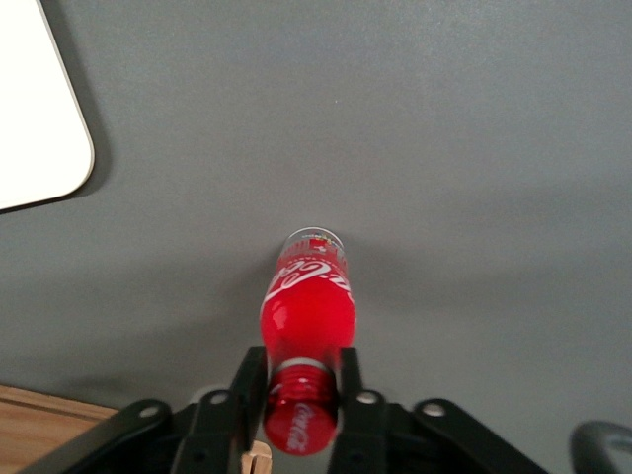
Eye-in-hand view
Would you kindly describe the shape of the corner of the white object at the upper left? The white object's visible corner is smoothly rounded.
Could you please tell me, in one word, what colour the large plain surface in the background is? Gray
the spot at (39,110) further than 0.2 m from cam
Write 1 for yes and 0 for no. 1
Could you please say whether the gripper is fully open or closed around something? Closed around a bottle
